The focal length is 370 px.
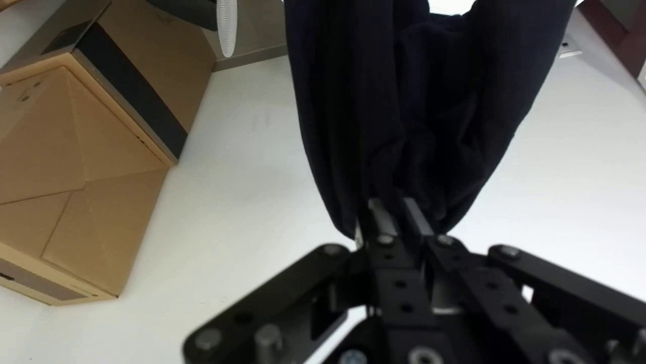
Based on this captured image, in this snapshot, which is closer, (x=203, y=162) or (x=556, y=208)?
(x=556, y=208)

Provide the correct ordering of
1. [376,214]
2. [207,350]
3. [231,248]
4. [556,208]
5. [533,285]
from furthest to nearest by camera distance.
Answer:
[231,248] → [556,208] → [376,214] → [533,285] → [207,350]

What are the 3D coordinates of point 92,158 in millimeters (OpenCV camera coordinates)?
(-695, -72, 1113)

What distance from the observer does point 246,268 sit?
3.550 feet

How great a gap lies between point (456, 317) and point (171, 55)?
161.3cm

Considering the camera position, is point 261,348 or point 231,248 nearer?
point 261,348

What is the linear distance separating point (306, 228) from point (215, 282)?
12.15 inches

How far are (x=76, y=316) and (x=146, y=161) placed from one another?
1.759ft

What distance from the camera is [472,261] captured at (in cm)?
11.7

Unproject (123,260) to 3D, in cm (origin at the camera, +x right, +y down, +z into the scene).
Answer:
(-62.7, 24.3, 116.3)

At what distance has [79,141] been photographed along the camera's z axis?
1.08m

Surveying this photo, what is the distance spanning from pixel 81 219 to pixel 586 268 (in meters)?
1.30

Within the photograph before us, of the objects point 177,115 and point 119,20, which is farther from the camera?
point 177,115

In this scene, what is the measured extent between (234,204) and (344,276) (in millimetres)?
1169

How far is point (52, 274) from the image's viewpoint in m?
0.98

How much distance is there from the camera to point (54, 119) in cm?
102.2

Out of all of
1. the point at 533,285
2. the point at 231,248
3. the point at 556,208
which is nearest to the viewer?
the point at 533,285

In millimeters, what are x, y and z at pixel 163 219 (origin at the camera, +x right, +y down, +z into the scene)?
(-561, 129, 1295)

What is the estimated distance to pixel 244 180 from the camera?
1.30 metres

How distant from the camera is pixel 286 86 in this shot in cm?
155.2

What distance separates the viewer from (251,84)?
163.4 cm

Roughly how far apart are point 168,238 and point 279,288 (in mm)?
1249

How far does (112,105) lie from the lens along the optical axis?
1.18 meters
